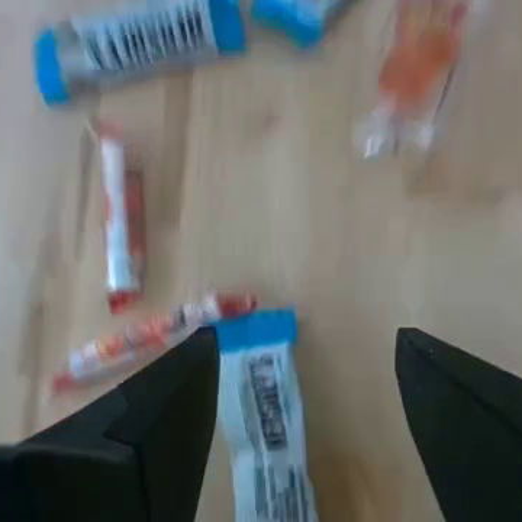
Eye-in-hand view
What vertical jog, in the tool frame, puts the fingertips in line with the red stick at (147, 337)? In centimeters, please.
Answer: 3.0 down
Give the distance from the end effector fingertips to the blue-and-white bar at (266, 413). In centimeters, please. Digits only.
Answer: 5.9
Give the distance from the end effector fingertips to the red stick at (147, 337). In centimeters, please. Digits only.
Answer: 8.6
